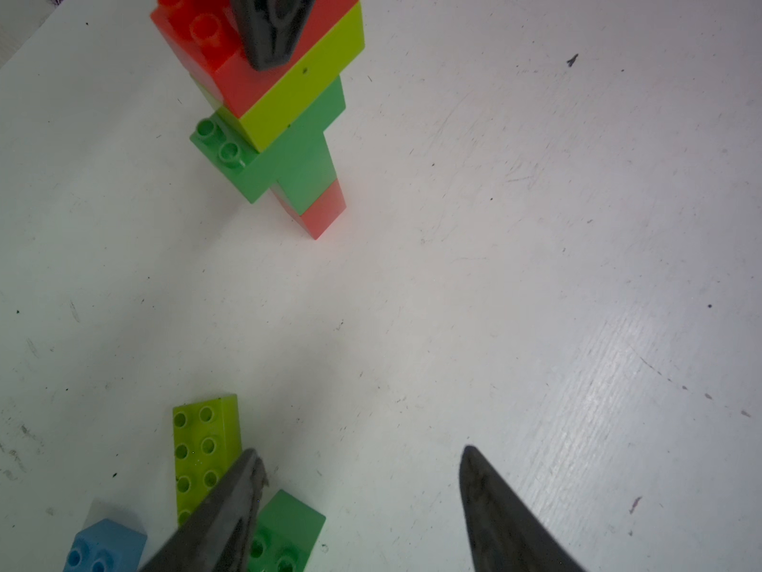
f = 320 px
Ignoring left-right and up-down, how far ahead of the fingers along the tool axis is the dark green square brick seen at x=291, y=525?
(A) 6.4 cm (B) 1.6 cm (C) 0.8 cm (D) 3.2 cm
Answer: D
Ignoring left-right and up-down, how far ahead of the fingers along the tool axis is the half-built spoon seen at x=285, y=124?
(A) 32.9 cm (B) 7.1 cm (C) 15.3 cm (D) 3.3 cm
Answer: B
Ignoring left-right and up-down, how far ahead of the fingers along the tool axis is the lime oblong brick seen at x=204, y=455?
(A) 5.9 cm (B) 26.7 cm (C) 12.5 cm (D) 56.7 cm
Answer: A
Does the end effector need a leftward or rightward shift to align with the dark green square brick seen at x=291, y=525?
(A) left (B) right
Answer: A
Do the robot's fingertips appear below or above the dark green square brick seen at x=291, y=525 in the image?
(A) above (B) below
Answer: A
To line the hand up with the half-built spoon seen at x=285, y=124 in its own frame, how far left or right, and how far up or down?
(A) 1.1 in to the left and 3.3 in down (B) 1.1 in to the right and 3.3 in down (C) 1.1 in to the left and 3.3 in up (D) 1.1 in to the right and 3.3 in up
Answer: C
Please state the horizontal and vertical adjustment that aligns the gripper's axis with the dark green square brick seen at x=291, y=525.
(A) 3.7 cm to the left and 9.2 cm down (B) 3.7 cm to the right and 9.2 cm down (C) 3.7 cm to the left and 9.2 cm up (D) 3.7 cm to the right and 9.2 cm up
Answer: A
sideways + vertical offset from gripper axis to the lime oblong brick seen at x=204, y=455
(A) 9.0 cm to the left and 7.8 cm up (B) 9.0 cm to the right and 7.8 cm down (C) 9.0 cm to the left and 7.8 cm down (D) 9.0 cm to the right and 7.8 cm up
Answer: C
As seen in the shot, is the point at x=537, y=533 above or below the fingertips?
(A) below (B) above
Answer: A
